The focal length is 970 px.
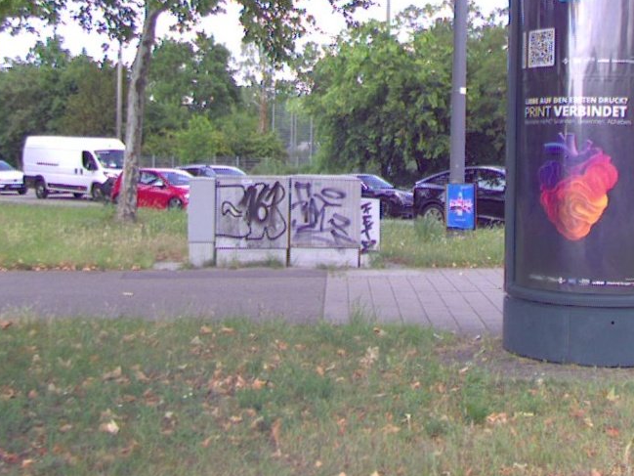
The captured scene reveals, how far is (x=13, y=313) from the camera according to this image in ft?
32.2

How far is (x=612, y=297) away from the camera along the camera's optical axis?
25.4ft

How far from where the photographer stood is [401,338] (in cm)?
881

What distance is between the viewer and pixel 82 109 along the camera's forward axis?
72.0 metres

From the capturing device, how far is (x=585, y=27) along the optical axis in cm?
771

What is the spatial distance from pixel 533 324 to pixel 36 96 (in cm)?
7606

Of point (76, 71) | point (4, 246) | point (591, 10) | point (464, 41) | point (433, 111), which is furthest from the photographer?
point (76, 71)

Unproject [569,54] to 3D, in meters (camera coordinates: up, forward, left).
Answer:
(1.43, 7.73, -2.05)

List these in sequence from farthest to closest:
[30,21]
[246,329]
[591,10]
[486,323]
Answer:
[30,21] → [486,323] → [246,329] → [591,10]

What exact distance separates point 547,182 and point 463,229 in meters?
11.8

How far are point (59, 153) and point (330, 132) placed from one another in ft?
48.2

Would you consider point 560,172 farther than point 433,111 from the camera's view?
No

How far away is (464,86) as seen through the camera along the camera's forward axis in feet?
64.1

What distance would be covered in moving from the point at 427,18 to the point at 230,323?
43.1m

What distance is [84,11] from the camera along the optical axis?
25767mm

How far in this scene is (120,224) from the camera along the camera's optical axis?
2102cm

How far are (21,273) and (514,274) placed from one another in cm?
835

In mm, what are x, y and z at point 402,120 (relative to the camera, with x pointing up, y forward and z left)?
(5413, 46061, -4146)

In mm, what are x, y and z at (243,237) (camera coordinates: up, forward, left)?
(23, 15437, 1149)

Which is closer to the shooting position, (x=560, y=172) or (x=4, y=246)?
(x=560, y=172)

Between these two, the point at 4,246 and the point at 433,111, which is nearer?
the point at 4,246

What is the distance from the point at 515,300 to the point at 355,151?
137 feet

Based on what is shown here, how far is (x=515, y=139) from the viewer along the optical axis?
834 centimetres
